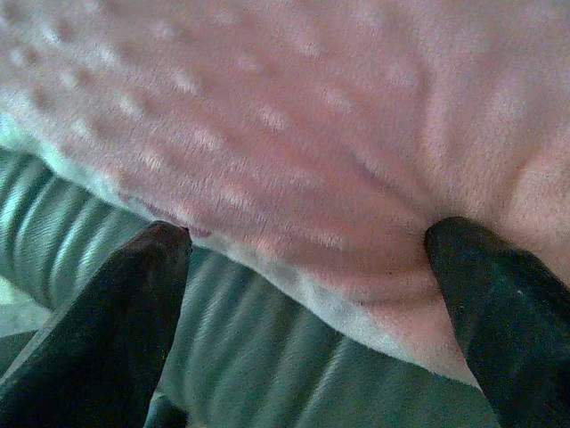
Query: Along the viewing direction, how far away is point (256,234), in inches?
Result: 4.0
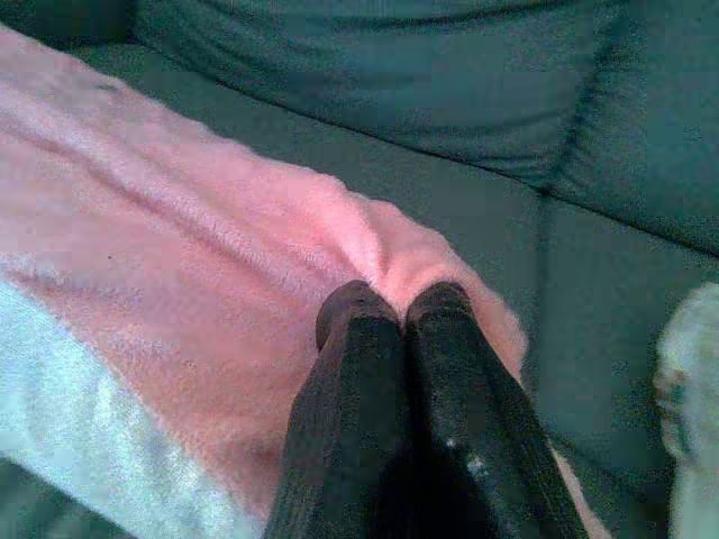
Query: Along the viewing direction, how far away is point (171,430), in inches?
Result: 3.1
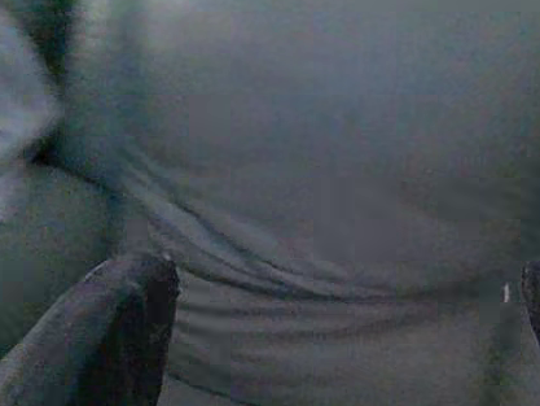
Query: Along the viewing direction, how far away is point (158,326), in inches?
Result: 3.6
